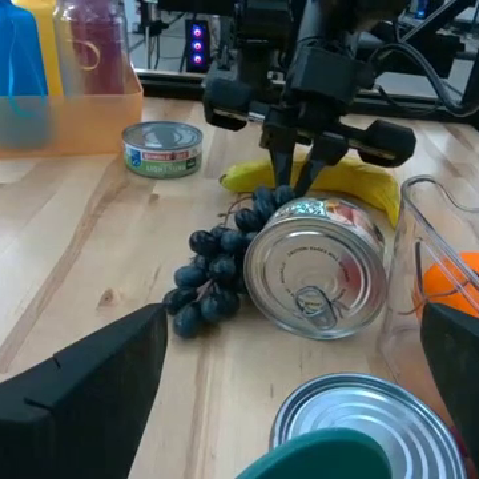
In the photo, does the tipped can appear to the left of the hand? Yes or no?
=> no
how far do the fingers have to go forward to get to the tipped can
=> Approximately 13.3 centimetres.
